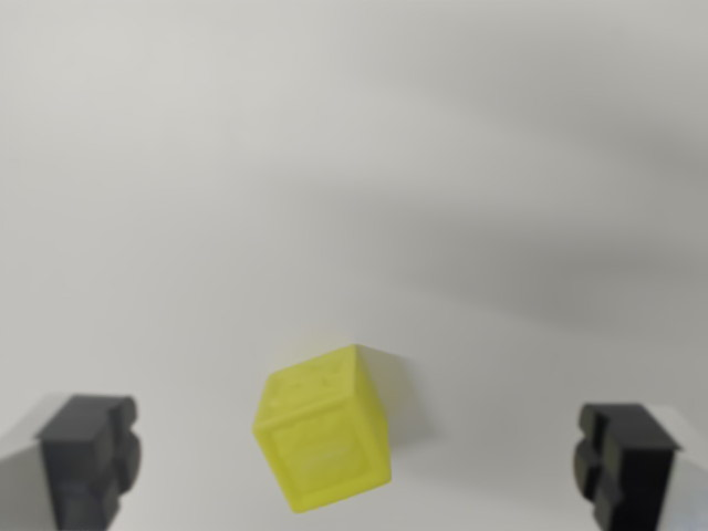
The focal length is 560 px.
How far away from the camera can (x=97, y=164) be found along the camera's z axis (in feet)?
0.940

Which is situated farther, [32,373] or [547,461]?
[547,461]

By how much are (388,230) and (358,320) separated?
54 mm

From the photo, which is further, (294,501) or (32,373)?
(32,373)

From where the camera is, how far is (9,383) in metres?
0.322

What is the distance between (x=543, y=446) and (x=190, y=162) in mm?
260

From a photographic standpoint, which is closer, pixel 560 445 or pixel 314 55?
pixel 314 55

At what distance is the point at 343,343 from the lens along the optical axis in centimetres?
31.8

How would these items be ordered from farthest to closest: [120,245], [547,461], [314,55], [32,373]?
1. [547,461]
2. [32,373]
3. [120,245]
4. [314,55]

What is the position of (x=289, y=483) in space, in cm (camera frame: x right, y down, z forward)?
(-3.7, 11.0, 28.6)

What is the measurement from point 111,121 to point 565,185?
0.233 m

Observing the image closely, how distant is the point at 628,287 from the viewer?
31.0cm

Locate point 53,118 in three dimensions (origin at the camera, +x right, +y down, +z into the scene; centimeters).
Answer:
(-15.3, -7.4, 28.0)

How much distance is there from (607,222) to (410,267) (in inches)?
4.19

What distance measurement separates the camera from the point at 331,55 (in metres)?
0.273

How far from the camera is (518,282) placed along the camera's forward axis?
1.011ft

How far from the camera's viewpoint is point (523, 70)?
0.905ft

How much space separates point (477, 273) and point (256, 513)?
0.203m

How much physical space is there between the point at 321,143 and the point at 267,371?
0.436 feet

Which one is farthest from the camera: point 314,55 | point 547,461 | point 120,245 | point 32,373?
point 547,461

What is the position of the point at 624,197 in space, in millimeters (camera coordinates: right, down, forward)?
(137, -37, 295)

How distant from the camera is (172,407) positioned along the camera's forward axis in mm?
328

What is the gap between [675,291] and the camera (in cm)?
31.1
